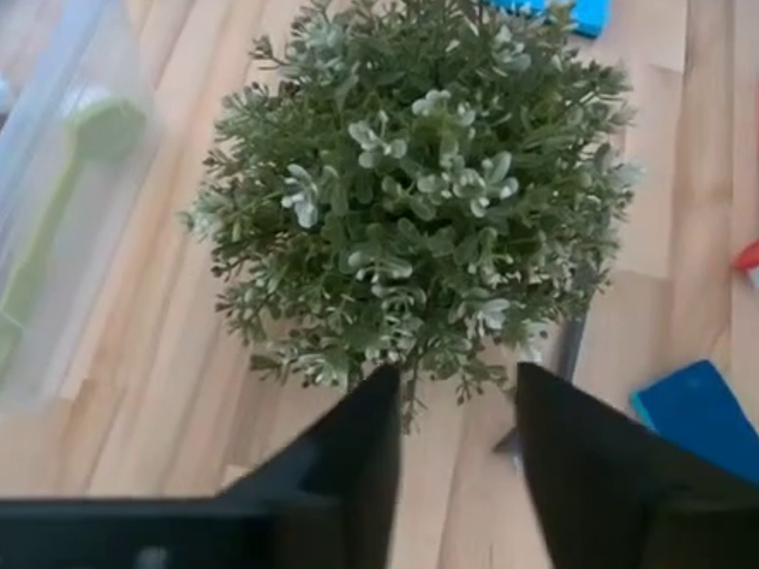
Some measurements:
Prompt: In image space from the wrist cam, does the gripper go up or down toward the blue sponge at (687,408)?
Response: down

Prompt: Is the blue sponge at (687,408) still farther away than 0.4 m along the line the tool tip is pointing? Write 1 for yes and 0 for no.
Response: 0

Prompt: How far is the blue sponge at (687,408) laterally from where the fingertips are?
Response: right: 0.172 m

